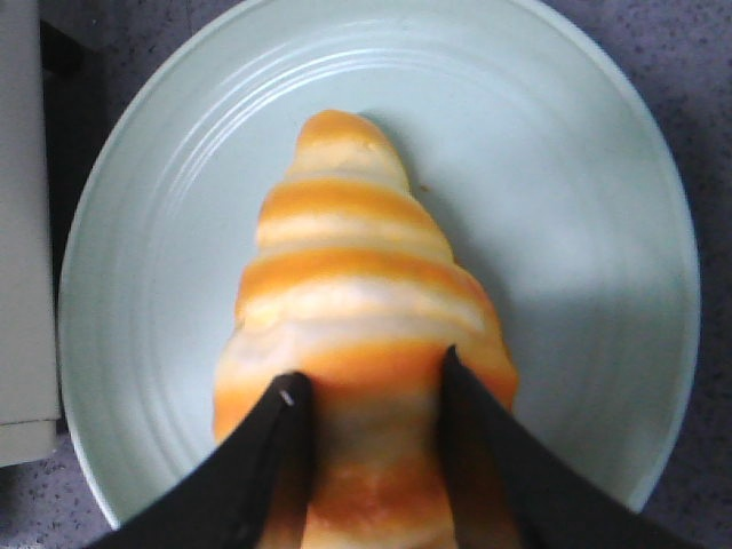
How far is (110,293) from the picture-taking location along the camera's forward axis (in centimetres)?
20.3

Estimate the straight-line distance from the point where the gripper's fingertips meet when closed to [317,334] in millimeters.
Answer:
21

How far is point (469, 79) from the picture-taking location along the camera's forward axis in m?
0.174

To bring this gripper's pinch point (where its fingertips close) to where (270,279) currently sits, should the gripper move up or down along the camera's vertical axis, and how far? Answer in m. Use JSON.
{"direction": "up", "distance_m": 0.028}

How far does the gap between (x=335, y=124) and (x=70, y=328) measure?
0.117 meters

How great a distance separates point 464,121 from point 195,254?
0.107 metres

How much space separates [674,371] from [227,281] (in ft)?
0.469

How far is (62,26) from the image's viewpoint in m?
0.253

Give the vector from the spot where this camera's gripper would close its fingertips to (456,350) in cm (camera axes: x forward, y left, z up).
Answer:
(0.2, -1.7, 1.3)

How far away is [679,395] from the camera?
12.6cm

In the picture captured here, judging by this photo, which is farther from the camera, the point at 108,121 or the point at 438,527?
the point at 108,121

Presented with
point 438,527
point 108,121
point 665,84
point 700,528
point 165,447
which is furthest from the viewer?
point 108,121

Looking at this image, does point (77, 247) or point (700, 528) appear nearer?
point (700, 528)

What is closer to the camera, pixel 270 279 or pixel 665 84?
pixel 270 279

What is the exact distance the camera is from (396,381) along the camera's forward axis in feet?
0.362

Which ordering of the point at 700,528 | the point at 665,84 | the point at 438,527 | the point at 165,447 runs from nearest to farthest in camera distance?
the point at 438,527
the point at 700,528
the point at 665,84
the point at 165,447

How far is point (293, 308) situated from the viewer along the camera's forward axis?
11.8 centimetres

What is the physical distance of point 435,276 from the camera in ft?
0.412

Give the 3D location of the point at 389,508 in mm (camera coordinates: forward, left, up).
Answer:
(104, -5, -45)

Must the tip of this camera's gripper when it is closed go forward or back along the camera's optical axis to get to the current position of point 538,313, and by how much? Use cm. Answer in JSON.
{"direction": "forward", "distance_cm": 4.4}

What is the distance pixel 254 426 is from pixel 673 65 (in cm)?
15.4

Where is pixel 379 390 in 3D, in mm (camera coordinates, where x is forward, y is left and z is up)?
(109, -3, -25)

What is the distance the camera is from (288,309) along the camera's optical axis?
11.9 centimetres

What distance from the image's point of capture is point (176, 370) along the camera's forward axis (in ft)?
0.669

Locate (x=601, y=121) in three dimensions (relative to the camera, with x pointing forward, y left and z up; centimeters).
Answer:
(14.8, -6.2, 3.6)

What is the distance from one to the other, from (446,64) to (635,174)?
6.7cm

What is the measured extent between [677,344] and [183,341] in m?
0.157
